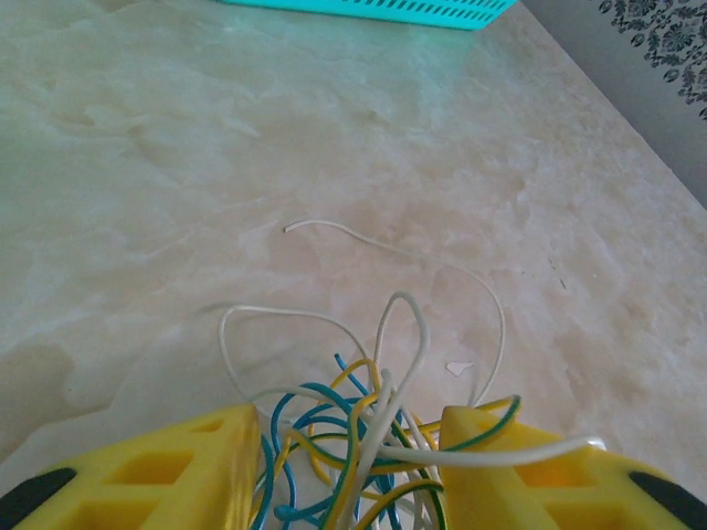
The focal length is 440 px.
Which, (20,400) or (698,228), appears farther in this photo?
(698,228)

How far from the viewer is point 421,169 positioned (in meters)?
0.254

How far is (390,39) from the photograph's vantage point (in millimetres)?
319

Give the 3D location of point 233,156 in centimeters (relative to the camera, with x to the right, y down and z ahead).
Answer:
(-5.0, -5.0, 19.4)

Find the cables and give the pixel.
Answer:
[351,436]

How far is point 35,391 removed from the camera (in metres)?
0.119

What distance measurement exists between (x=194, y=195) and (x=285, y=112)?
0.078 metres

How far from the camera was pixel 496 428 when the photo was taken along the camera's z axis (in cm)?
7.9

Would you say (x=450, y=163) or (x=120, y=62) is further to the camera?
(x=450, y=163)

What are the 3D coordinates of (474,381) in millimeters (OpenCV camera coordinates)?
(57, 50, 192)

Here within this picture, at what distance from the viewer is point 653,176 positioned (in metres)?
0.431

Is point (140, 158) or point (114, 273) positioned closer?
point (114, 273)

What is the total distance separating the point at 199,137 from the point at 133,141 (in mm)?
28

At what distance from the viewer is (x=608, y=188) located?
366 millimetres

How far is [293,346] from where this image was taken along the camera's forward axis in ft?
0.529

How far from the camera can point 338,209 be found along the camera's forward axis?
0.207m

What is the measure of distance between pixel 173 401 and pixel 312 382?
46mm

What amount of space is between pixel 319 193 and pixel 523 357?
0.128 metres
